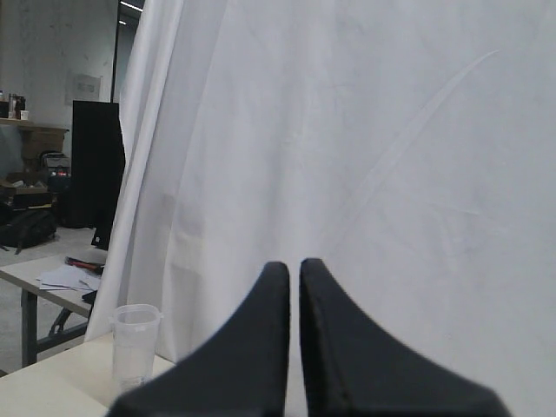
the white curtain at (x=391, y=131) depth from viewpoint (mm): 716
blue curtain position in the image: blue curtain not found
